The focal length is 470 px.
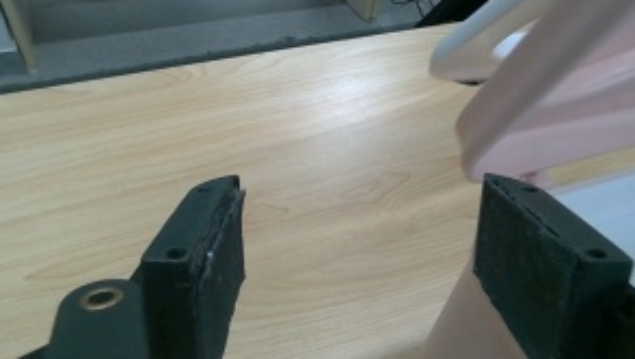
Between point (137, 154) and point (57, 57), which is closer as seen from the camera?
point (137, 154)

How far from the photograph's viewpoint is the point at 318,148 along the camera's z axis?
1.186 ft

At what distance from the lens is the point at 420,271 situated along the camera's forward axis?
0.295 metres

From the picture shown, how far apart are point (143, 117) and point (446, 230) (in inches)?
9.50

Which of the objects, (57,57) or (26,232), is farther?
(57,57)

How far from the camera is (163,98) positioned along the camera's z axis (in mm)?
383

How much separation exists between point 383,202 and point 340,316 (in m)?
0.096

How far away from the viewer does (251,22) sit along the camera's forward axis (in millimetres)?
1662

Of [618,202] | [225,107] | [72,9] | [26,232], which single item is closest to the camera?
[618,202]

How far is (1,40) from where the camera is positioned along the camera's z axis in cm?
127.2

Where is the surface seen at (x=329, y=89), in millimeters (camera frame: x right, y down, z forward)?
(10, -79, 416)

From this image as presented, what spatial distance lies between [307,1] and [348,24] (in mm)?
218

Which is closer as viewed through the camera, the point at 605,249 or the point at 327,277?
the point at 605,249

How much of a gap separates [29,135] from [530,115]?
1.094 ft

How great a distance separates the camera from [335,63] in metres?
0.447

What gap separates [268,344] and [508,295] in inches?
7.34

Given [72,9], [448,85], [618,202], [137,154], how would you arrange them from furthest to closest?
[72,9] > [448,85] > [137,154] > [618,202]

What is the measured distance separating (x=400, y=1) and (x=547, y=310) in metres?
1.967

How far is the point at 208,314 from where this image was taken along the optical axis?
2.98 inches

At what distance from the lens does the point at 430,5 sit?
6.180 ft

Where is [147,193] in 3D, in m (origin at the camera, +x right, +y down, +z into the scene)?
(-0.113, 0.009, 0.312)

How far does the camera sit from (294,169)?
342 mm

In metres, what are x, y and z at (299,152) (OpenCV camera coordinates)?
(-0.014, -0.020, 0.356)
